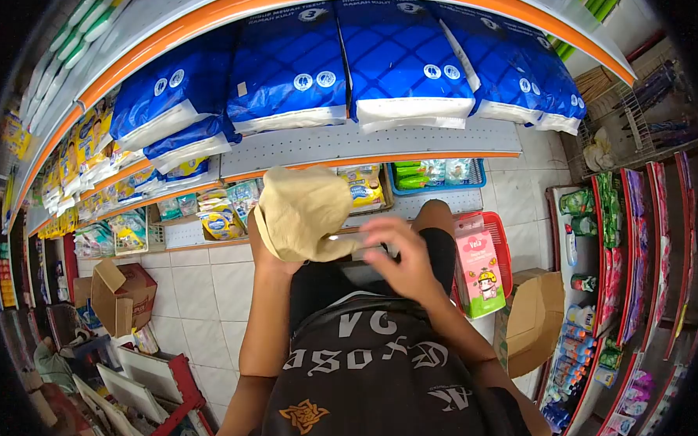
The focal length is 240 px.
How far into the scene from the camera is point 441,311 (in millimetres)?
333

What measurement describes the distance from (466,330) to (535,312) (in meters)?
1.208

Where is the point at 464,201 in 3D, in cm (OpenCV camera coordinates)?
(47.7, -7.1, 90.9)

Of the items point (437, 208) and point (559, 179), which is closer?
point (437, 208)

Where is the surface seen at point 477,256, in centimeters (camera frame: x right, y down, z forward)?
(46.4, 13.6, 76.6)

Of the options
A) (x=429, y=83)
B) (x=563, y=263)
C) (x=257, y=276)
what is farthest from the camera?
(x=563, y=263)

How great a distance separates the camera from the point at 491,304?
735 mm

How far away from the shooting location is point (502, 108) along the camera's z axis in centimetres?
27.1

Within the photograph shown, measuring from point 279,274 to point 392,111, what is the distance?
0.821ft

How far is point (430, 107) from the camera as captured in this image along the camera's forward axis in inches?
10.42

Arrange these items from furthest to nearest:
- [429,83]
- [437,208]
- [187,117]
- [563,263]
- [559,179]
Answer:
[559,179] > [563,263] > [437,208] > [429,83] > [187,117]

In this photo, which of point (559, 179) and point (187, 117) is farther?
point (559, 179)

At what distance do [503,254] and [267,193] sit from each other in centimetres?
97.9

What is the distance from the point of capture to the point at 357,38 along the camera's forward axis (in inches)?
10.16

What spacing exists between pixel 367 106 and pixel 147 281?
4.884ft

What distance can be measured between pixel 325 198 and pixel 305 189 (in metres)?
0.038

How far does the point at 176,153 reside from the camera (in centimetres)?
28.2

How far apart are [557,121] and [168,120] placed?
2.031 ft

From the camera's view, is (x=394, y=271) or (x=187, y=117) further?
(x=394, y=271)

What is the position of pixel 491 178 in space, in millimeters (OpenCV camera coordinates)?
(760, -214, 1108)

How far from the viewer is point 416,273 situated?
1.027ft

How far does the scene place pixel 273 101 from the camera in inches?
10.34

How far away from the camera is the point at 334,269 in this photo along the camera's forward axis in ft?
2.157
